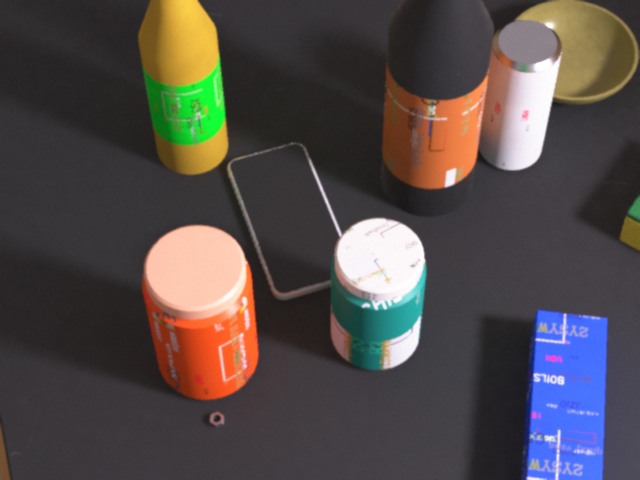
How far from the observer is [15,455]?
40.39 inches

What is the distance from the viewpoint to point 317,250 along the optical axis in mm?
1113

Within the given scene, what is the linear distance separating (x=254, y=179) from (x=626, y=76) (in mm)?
331

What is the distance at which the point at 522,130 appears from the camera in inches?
43.92

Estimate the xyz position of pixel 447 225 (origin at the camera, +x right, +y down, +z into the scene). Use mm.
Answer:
(104, -12, 1136)

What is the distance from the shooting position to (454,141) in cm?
106.0

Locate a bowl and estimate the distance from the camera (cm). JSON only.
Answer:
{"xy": [587, 50], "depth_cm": 123.3}

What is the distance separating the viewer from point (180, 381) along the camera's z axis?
1.028 m

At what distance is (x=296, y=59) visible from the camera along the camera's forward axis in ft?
4.052

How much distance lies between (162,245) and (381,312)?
0.161 m

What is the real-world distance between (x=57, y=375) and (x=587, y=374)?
0.398 meters

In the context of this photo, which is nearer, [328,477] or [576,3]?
[328,477]

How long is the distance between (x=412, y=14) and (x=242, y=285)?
224mm

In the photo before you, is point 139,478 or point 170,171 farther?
point 170,171

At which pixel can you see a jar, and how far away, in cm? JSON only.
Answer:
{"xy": [201, 311], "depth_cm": 94.3}

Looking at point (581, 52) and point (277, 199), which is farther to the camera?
point (581, 52)

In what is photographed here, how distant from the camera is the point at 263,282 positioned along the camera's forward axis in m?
1.107

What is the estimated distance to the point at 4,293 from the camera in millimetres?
1103

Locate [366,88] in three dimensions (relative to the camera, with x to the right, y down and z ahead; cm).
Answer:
(4.1, -13.2, 121.6)
